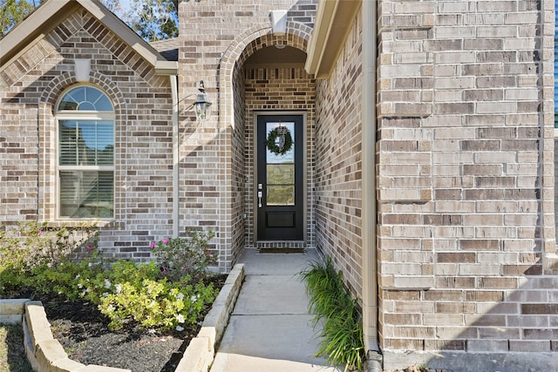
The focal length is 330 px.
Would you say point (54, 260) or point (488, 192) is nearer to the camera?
point (488, 192)

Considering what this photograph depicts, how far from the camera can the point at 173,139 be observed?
461 centimetres

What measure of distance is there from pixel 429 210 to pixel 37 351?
10.2 feet

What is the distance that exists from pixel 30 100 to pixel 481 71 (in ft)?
18.5

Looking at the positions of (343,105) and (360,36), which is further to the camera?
(343,105)

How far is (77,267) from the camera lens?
3814mm

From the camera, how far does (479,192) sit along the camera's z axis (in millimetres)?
2279

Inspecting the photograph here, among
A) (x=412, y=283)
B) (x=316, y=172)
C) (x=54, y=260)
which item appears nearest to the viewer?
(x=412, y=283)

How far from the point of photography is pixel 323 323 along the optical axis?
3064 millimetres

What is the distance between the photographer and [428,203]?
2.28 metres

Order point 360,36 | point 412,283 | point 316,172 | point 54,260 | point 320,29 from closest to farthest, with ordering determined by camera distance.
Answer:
point 412,283 < point 360,36 < point 320,29 < point 54,260 < point 316,172

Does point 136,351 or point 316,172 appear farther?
point 316,172

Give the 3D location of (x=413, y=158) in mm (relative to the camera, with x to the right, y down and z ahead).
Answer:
(935, -194, 2270)

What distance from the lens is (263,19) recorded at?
467cm

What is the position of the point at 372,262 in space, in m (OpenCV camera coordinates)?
(0.68, 0.55, 2.36)

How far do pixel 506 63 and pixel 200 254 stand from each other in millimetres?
3607

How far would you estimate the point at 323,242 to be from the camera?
16.5ft

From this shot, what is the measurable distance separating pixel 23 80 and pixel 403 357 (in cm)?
587

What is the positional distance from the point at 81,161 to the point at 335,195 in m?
3.81

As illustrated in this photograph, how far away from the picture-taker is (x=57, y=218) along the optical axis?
487 centimetres

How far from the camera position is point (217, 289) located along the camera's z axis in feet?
12.2

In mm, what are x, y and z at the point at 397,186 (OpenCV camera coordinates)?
(820, 0, 2270)

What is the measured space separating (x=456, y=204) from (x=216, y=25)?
3.95m
